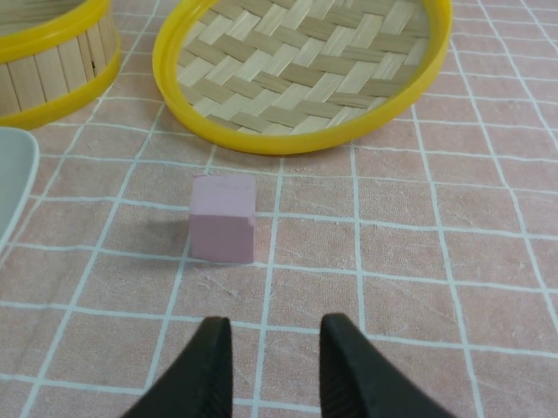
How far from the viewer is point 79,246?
0.957 feet

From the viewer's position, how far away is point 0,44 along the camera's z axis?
333 mm

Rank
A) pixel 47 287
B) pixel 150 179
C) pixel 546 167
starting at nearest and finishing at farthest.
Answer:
1. pixel 47 287
2. pixel 150 179
3. pixel 546 167

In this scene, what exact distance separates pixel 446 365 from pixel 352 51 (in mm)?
242

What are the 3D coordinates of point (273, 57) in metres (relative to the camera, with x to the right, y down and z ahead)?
(-0.005, -0.122, 0.427)

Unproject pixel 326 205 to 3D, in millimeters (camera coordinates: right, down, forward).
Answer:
(30, -2, 327)

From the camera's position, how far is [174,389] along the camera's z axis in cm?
8.3

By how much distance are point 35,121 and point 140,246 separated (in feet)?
0.496

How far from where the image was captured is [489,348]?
0.256m

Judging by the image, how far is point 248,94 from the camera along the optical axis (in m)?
0.400

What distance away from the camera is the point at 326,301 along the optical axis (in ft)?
0.892

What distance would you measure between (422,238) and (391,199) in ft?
0.119

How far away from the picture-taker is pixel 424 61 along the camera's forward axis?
0.349 m

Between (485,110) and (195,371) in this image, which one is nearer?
(195,371)

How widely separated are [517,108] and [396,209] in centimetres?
16.6

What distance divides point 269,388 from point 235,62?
281 millimetres

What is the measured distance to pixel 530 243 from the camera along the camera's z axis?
0.309 metres

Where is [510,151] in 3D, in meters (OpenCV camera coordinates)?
(0.160, -0.040, 0.377)

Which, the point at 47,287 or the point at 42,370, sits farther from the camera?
the point at 47,287

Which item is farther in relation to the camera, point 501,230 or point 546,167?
point 546,167

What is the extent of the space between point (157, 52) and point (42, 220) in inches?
7.09

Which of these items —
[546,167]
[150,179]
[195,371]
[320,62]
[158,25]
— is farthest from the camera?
[158,25]

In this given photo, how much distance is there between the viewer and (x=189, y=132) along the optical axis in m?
0.380
